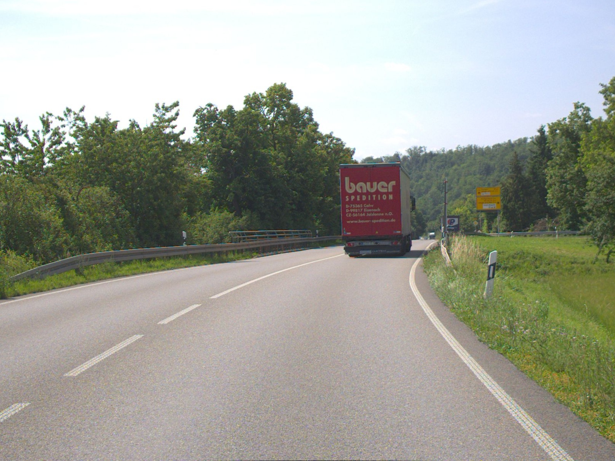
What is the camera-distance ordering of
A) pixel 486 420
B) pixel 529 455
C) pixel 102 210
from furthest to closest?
1. pixel 102 210
2. pixel 486 420
3. pixel 529 455

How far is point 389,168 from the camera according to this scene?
54.2 meters

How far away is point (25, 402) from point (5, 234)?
1150 inches

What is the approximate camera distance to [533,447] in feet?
28.2

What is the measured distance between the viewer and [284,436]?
29.4ft

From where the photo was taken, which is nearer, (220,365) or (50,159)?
(220,365)

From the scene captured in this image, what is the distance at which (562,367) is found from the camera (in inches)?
508

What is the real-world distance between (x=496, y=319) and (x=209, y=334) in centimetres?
411

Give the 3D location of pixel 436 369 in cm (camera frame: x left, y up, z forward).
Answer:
(-126, -134, 1284)

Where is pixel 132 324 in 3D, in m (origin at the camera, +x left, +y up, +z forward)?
(2.36, -1.27, 17.80)

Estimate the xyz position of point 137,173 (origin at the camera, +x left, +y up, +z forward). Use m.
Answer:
(7.23, 2.40, 55.92)

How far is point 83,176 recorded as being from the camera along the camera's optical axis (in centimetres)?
5476

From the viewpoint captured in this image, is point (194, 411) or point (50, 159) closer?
point (194, 411)

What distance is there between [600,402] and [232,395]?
9.91 feet

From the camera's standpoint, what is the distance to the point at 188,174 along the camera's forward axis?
56.5 m

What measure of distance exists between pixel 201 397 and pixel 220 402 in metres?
0.29

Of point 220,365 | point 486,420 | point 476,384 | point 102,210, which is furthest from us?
point 102,210

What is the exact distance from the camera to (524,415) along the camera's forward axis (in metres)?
9.94

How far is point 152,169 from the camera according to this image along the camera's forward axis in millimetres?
53938

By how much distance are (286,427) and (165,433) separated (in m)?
0.85

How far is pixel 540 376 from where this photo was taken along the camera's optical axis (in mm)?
12271

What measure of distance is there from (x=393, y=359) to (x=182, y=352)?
232 centimetres

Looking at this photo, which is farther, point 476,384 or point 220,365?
point 220,365
